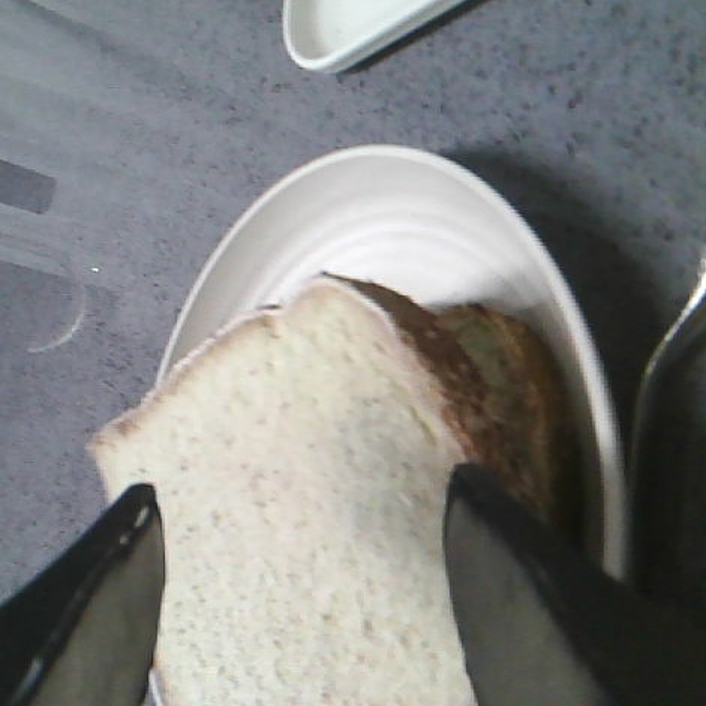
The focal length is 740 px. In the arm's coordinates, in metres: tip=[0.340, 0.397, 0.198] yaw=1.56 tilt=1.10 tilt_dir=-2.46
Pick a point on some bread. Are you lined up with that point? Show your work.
Bread: pixel (302, 442)
Where the gripper would land, going straight down: (580, 556)
Gap right in the picture ~ -0.031 m
Gap up in the picture ~ 0.025 m
Picture right, in the arm's axes = (cos(yaw), sin(yaw)) = (cos(1.56), sin(1.56)) = (0.011, 1.000)
Picture up, in the arm's axes = (-sin(yaw), cos(yaw)) = (-1.000, 0.011)
Move = gap right * picture right + gap up * picture up = -0.031 * (0.011, 1.000) + 0.025 * (-1.000, 0.011) = (-0.025, -0.031) m
Goal = tip + move = (0.340, 0.397) + (-0.025, -0.031) = (0.315, 0.366) m
Length of the move = sqrt((-0.025)**2 + (-0.031)**2) = 0.040 m
Lined up (within 0.02 m)? 0.040 >= 0.02, so no
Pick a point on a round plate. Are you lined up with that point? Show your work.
Round plate: pixel (397, 218)
Where the gripper would land, going straight down: (580, 556)
Gap right in the picture ~ -0.032 m
Gap up in the picture ~ 0.095 m
Picture right, in the arm's axes = (cos(yaw), sin(yaw)) = (cos(1.56), sin(1.56)) = (0.011, 1.000)
Picture up, in the arm's axes = (-sin(yaw), cos(yaw)) = (-1.000, 0.011)
Move = gap right * picture right + gap up * picture up = -0.032 * (0.011, 1.000) + 0.095 * (-1.000, 0.011) = (-0.095, -0.031) m
Goal = tip + move = (0.340, 0.397) + (-0.095, -0.031) = (0.245, 0.366) m
Length of the move = sqrt((-0.095)**2 + (-0.031)**2) = 0.100 m
Lined up (within 0.02 m)? 0.100 >= 0.02, so no
